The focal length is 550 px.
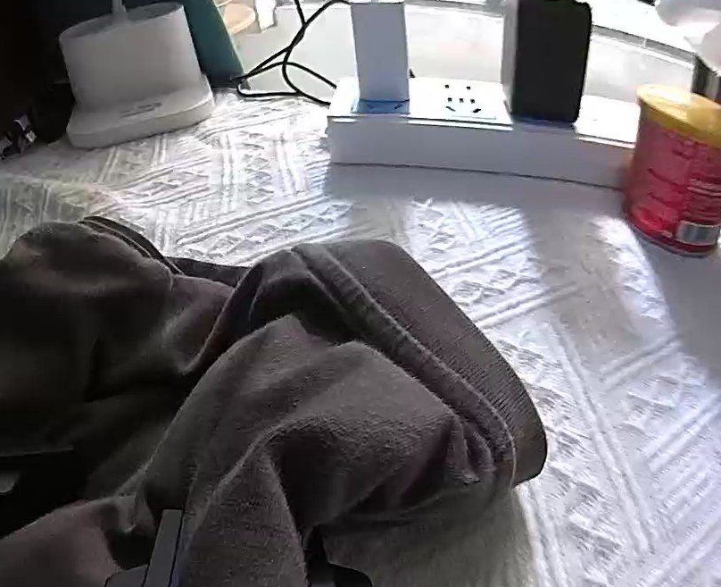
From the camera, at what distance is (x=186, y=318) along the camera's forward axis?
138 mm

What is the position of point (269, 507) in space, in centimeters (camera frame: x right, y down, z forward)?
(-1.4, 3.5, 8.4)

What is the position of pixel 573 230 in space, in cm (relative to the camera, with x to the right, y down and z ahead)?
(9.7, -3.1, 23.5)

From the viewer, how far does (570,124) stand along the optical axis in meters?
0.260

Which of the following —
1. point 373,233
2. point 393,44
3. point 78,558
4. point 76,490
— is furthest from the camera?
point 393,44

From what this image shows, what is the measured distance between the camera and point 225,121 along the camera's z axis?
33.5cm

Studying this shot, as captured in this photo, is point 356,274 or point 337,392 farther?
point 356,274

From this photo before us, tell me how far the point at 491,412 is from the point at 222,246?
149 mm

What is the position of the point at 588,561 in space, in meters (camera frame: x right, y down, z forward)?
(0.063, 0.065, 0.122)

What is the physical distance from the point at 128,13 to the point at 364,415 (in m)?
0.359

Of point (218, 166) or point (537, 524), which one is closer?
point (537, 524)

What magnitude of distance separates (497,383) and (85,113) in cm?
34.3

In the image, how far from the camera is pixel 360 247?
0.472 feet

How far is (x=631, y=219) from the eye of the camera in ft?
0.787

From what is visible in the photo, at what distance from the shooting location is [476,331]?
13.2cm

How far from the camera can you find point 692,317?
0.630ft

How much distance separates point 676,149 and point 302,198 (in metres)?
0.173

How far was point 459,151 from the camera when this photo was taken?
0.879 feet

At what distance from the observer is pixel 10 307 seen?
112mm

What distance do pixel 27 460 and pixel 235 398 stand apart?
56 millimetres

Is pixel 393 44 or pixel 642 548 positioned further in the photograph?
pixel 393 44

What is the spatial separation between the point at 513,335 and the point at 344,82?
7.54 inches

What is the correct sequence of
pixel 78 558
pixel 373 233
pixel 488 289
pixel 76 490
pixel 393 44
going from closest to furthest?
1. pixel 78 558
2. pixel 76 490
3. pixel 488 289
4. pixel 373 233
5. pixel 393 44
